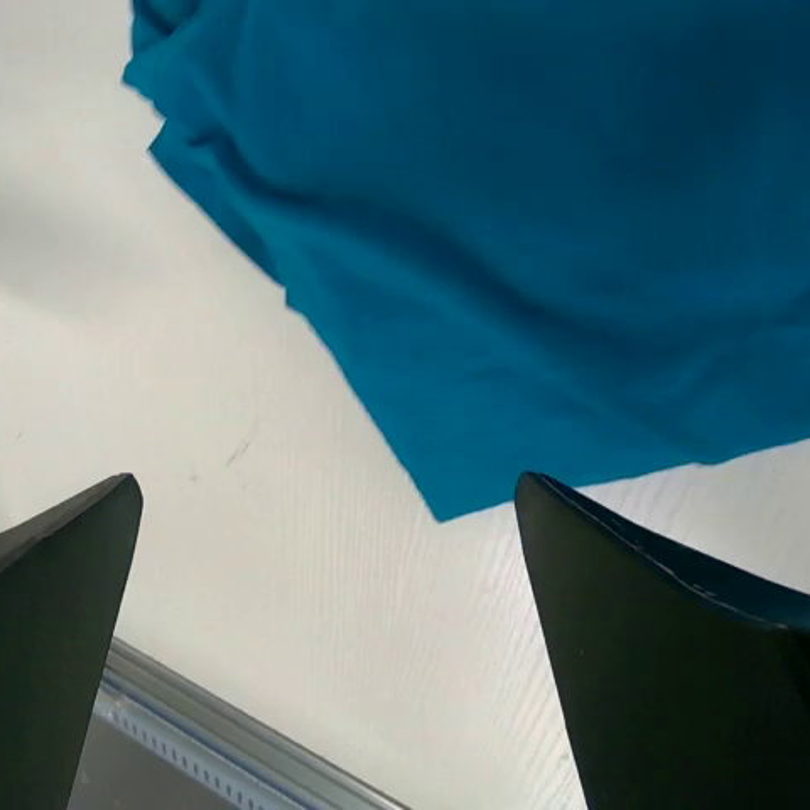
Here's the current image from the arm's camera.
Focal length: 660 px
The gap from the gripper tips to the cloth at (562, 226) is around twelve centimetres.
